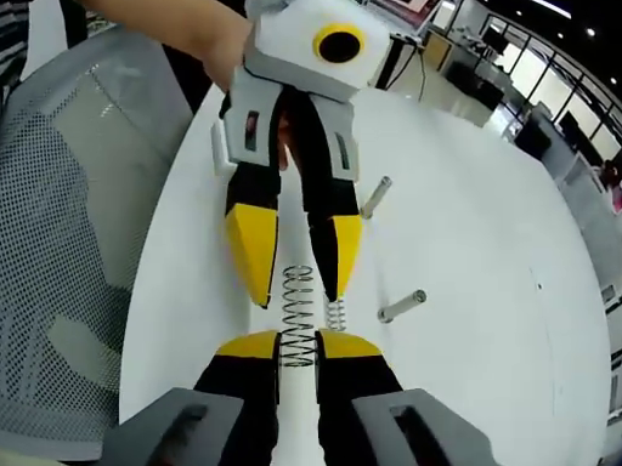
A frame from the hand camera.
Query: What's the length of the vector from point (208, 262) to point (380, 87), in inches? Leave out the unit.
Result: 31.1
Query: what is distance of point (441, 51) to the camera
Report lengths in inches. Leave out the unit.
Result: 135.5
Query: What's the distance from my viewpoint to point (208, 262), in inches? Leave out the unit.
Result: 8.5
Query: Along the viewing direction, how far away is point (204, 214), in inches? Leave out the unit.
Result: 9.5
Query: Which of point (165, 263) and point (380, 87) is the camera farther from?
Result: point (380, 87)
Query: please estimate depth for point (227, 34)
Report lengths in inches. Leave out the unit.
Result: 5.8
